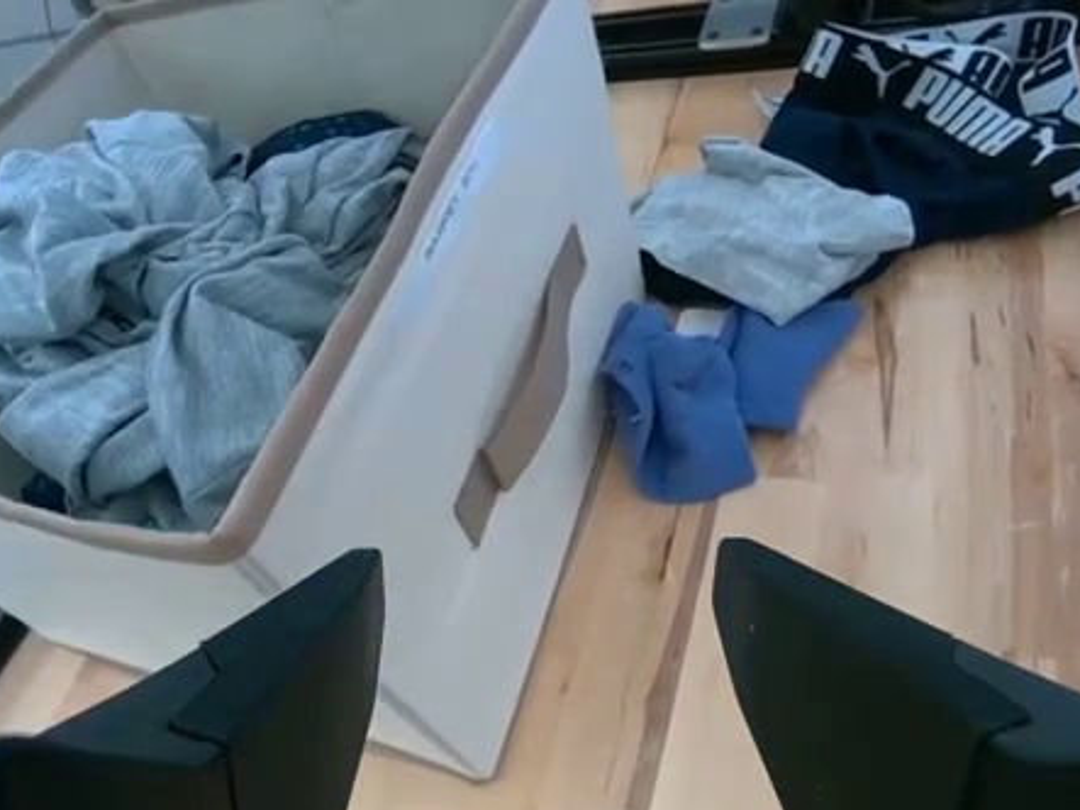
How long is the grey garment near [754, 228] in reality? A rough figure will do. 14 cm
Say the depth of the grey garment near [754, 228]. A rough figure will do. 44 cm
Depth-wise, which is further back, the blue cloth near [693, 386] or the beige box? the blue cloth
